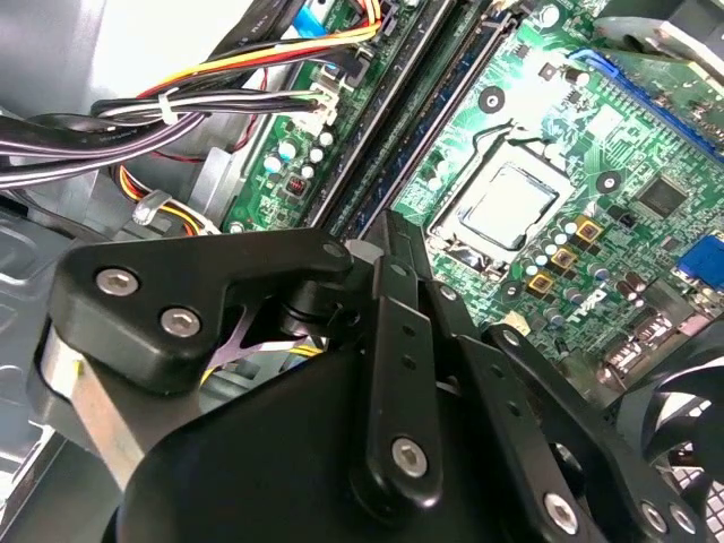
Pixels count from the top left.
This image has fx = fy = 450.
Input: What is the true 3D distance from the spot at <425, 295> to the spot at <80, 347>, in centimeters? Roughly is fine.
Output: My estimate is 9 cm.
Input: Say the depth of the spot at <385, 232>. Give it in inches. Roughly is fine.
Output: Close to 6 in.
